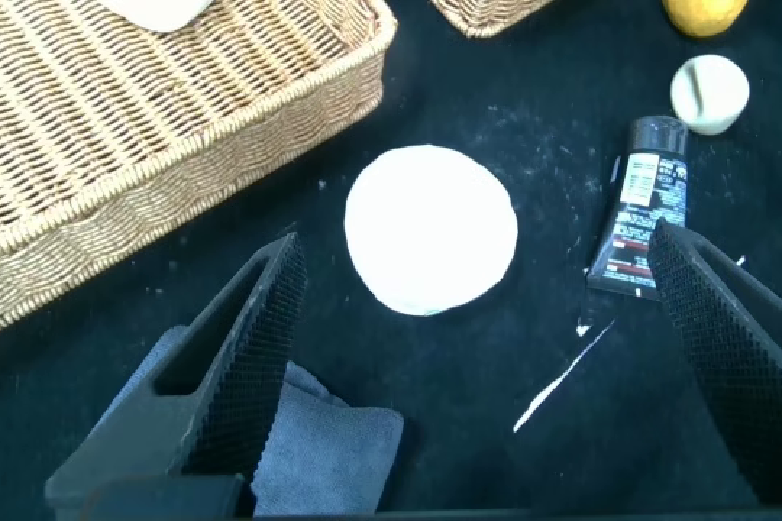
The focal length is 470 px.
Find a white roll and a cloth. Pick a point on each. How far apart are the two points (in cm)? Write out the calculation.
White roll: at (429, 214), depth ≈ 27.8 cm
Cloth: at (333, 442), depth ≈ 22.2 cm
Offset across the image ≈ 12.2 cm
Depth offset = 27.8 - 22.2 = 5.6 cm
Distance = √(offset across the image² + depth offset²) = √(12.2² + 5.6²) = 13.4 cm
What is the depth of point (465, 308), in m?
0.305
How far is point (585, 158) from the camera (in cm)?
36.4
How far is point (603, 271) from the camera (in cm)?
32.6
